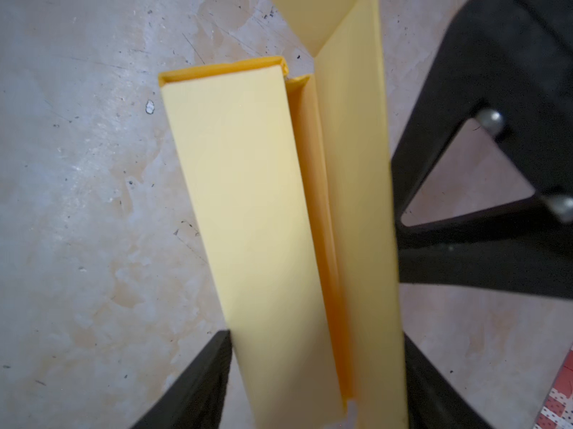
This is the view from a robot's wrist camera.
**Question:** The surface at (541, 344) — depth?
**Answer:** 0.310 meters

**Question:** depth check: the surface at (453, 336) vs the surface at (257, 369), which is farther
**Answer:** The surface at (453, 336)

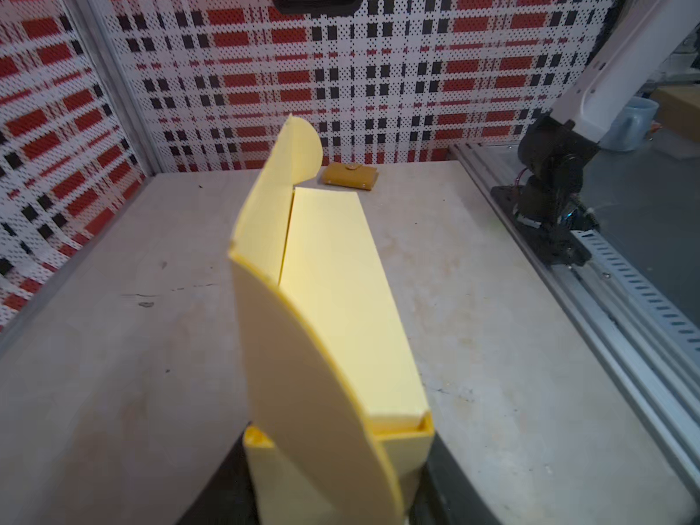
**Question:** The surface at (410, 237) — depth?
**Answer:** 0.499 meters

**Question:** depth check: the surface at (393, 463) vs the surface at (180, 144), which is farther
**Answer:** The surface at (180, 144)

